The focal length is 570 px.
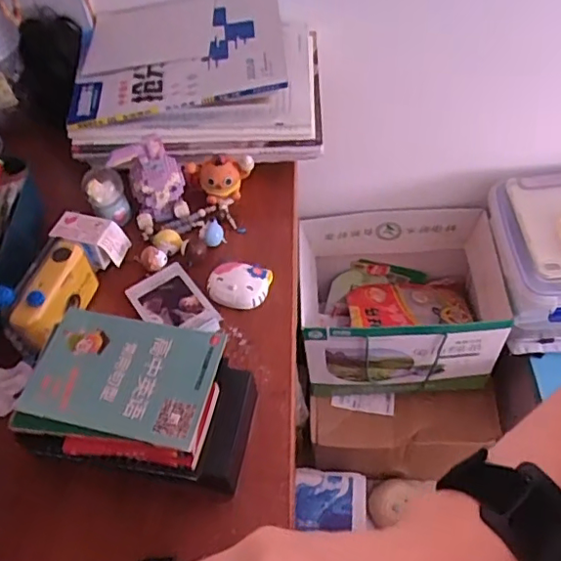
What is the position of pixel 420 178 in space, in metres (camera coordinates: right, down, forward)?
(0.247, -0.180, 1.010)

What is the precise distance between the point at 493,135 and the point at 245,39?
42.9 cm

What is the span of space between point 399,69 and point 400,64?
12 mm

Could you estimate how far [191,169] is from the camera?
667 mm

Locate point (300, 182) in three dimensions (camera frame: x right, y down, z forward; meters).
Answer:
(0.036, -0.179, 1.045)

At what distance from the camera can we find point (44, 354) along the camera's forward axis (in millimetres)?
486

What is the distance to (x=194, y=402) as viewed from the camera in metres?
0.446

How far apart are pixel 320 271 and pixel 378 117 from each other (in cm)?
42.8

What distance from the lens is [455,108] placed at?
0.830 m

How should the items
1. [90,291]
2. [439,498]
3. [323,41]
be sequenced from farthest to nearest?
[323,41], [90,291], [439,498]

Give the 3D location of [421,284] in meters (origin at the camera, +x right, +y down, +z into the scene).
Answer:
(0.312, 0.010, 1.268)

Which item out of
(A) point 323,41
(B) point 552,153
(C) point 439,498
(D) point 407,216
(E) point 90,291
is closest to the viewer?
(C) point 439,498

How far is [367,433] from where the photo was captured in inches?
45.84

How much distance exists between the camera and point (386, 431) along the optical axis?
1.168 meters

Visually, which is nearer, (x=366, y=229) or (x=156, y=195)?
(x=156, y=195)

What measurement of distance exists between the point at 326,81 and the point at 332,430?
2.219 feet

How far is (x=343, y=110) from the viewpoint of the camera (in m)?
0.900

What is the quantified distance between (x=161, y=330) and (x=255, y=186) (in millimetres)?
270

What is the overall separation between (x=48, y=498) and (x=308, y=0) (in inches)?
24.88

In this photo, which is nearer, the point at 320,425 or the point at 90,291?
the point at 90,291

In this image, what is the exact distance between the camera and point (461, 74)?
2.435 ft

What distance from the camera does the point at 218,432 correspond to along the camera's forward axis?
0.466 metres

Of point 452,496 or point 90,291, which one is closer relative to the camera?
point 452,496
